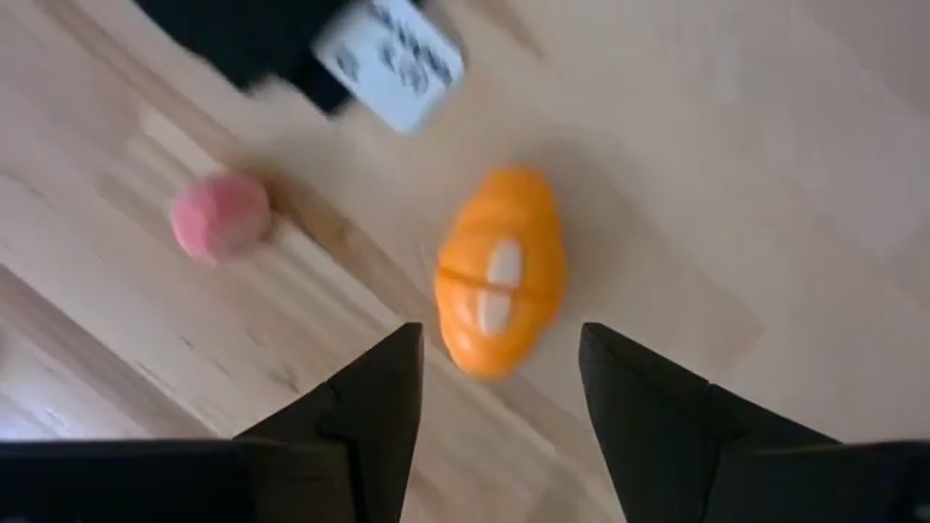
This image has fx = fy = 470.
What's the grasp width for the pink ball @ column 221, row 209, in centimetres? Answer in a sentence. The pink ball @ column 221, row 209 is approximately 3.1 centimetres in width.
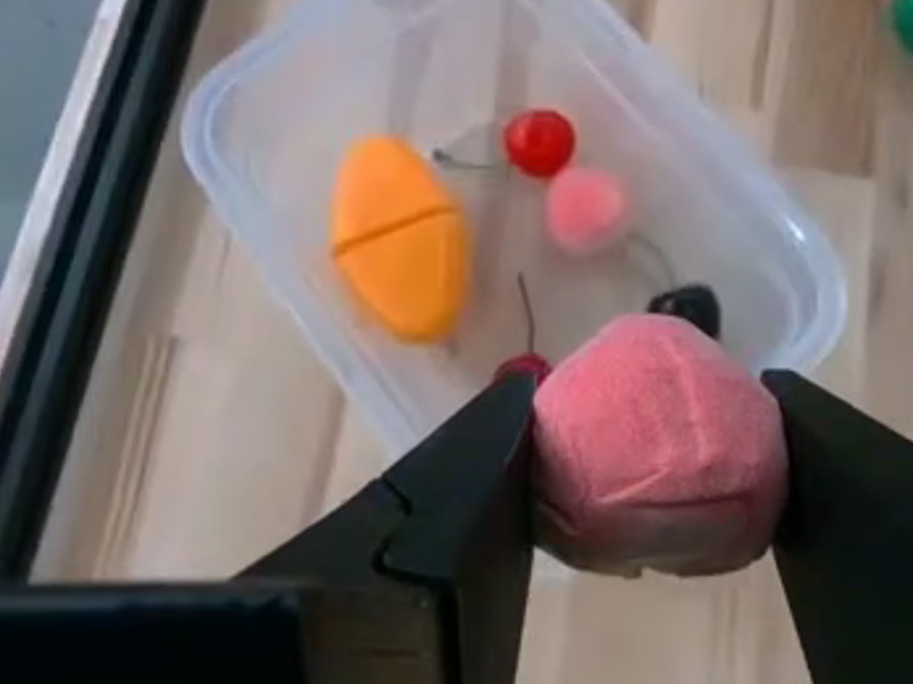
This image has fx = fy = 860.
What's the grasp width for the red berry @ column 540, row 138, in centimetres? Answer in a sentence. The red berry @ column 540, row 138 is approximately 2.6 centimetres in width.
